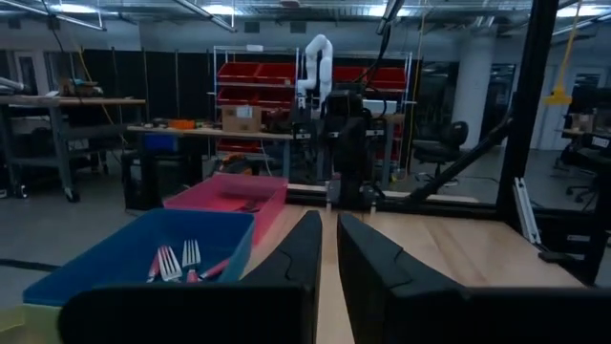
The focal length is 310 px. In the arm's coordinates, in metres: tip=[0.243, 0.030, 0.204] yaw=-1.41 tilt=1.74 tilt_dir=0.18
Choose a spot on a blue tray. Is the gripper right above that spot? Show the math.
Blue tray: pixel (115, 262)
Going straight down, the gripper lands: below the picture
Error right in the picture ≈ -0.272 m
Error up in the picture ≈ 0.295 m
Picture right, in the arm's axes = (cos(yaw), sin(yaw)) = (cos(-1.41), sin(-1.41)) = (0.160, -0.987)
Picture up, in the arm's axes = (-sin(yaw), cos(yaw)) = (0.987, 0.160)
Move = error right × picture right + error up × picture up = -0.272 × (0.160, -0.987) + 0.295 × (0.987, 0.160) = (0.248, 0.316) m
Target = tip + move = (0.243, 0.030) + (0.248, 0.316) = (0.491, 0.346) m
Length of the move = √(0.248² + 0.316²) = 0.402 m
Lined up (within 0.02 m)? 0.402 ≥ 0.02, so no
